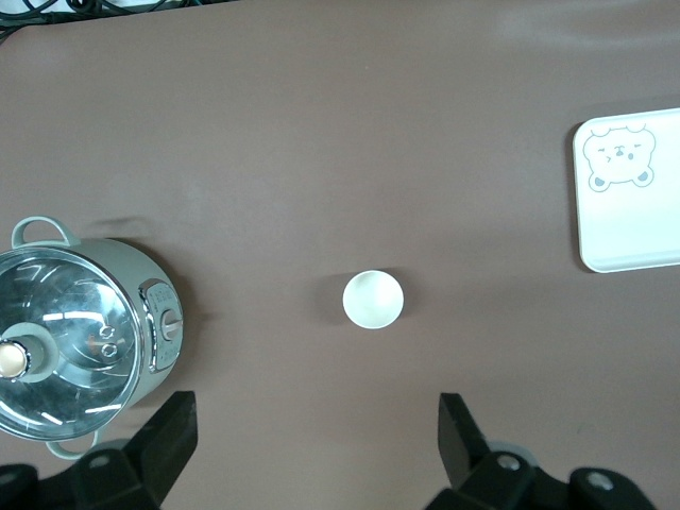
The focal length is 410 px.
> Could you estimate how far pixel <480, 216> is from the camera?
60.3 centimeters.
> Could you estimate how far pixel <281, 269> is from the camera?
61.7 centimeters.
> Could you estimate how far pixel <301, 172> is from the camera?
60.4 centimeters.
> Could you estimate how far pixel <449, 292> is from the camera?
61.3 centimeters.
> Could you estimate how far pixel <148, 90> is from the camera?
59.9 centimeters.
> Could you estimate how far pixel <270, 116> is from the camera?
59.8 centimeters.
